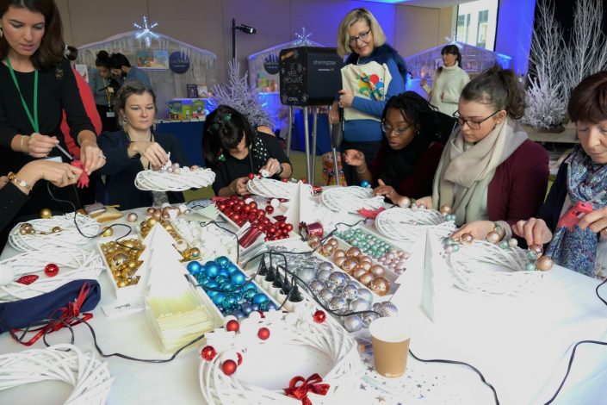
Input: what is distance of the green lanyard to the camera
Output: About 2.14 meters.
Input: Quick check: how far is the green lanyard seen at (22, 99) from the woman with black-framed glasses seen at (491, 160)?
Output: About 1.67 meters.
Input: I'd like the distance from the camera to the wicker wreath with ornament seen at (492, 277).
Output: About 1.47 meters.
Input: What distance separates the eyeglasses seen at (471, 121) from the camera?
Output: About 1.97 meters.
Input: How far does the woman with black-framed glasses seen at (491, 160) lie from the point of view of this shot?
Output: About 1.95 meters.
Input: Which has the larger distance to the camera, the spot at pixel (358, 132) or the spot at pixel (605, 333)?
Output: The spot at pixel (358, 132).
